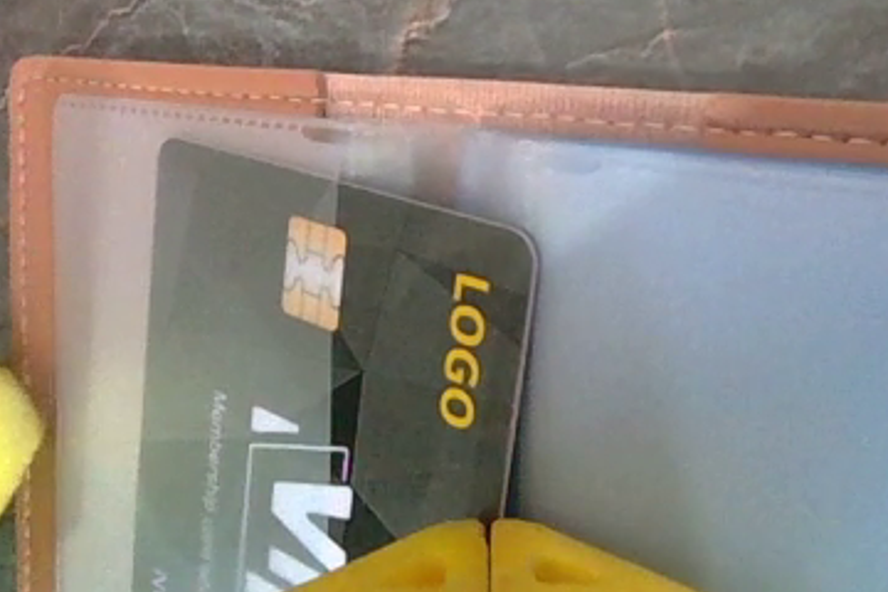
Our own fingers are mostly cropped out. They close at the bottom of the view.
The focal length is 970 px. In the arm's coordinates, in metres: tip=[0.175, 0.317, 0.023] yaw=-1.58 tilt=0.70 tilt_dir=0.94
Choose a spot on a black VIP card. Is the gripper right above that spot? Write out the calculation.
Black VIP card: at (334, 334)
Spot straight below the gripper: (532, 551)
Offset right in the picture ≈ -0.021 m
Offset up in the picture ≈ 0.021 m
Picture right, in the arm's axes = (cos(yaw), sin(yaw)) = (cos(-1.58), sin(-1.58)) = (-0.009, -1.000)
Picture up, in the arm's axes = (-sin(yaw), cos(yaw)) = (1.000, -0.009)
Move = offset right * picture right + offset up * picture up = -0.021 * (-0.009, -1.000) + 0.021 * (1.000, -0.009) = (0.021, 0.021) m
New position = tip + move = (0.175, 0.317) + (0.021, 0.021) = (0.196, 0.338) m
Distance to move = sqrt(0.021^2 + 0.021^2) = 0.030 m
Lined up (within 0.02 m)? 0.030 >= 0.02, so no
